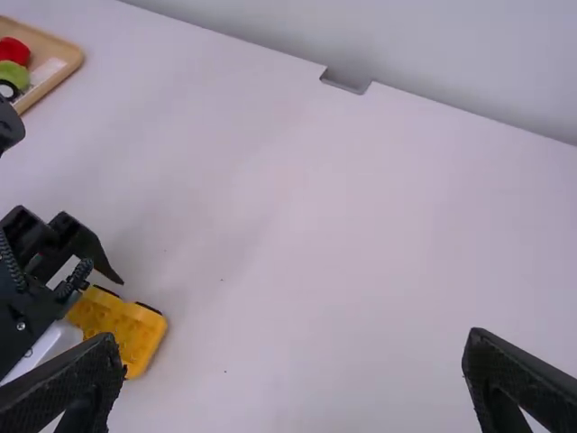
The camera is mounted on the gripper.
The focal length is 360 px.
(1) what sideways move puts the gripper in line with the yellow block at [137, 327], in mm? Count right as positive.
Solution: -133
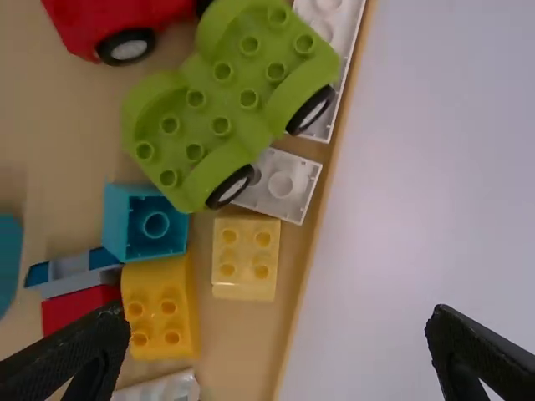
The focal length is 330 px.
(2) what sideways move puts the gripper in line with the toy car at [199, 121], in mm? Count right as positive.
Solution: -33
